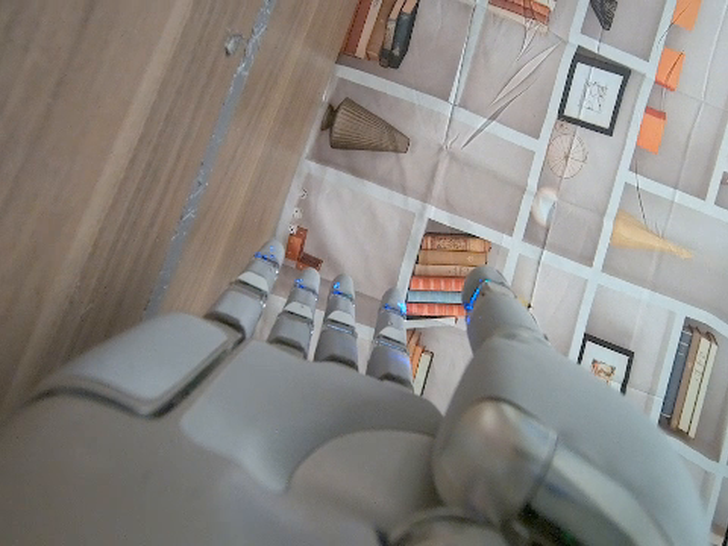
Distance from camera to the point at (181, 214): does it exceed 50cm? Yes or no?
No.
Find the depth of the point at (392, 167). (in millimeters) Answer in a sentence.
Seen from the camera, the point at (392, 167) lies at a depth of 522mm.
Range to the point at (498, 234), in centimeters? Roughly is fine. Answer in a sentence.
From the viewpoint of this photo, the point at (498, 234) is 54cm away.
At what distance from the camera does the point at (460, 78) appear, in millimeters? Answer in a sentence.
The depth of the point at (460, 78) is 539mm.
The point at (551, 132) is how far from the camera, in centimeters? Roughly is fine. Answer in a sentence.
The camera is separated from the point at (551, 132) by 55cm.
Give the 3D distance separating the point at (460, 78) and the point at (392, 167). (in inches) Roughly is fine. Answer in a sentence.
Going straight from the point at (460, 78) to the point at (392, 167) covers 7in.
